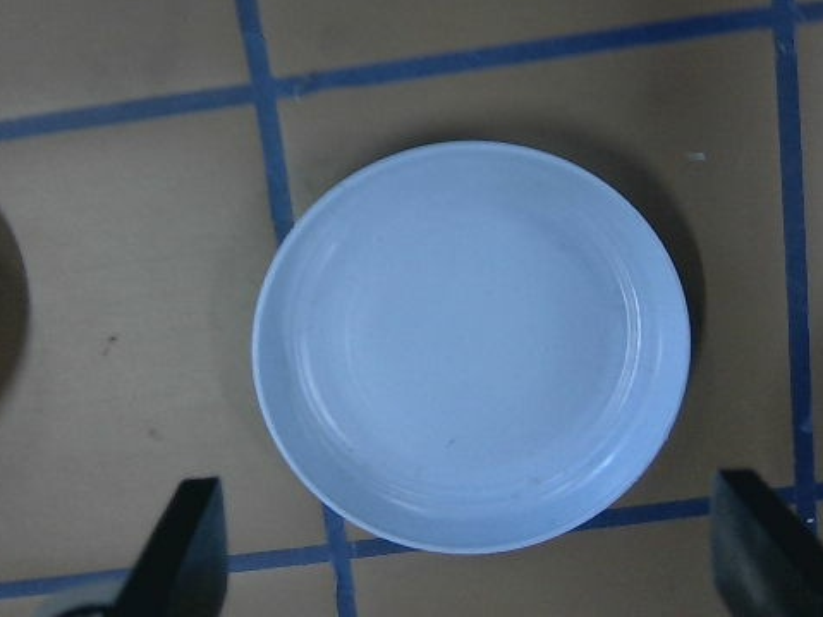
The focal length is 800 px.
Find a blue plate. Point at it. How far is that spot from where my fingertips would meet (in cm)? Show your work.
Where the fingertips would meet: at (462, 492), depth ≈ 16.0 cm
Blue plate: at (471, 349), depth ≈ 39.0 cm
Ahead = object depth - fingertip depth = 39.0 - 16.0 = 23.0 cm
Right of the fingertips ≈ 2.1 cm
Down from the fingertips ≈ 1.3 cm
Straight-line distance = sqrt(ahead^2 + right^2 + down^2) = sqrt(23.0^2 + 2.1^2 + 1.3^2) = 23.1 cm
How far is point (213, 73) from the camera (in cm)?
37.0
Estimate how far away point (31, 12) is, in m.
0.367
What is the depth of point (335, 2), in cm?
36.3
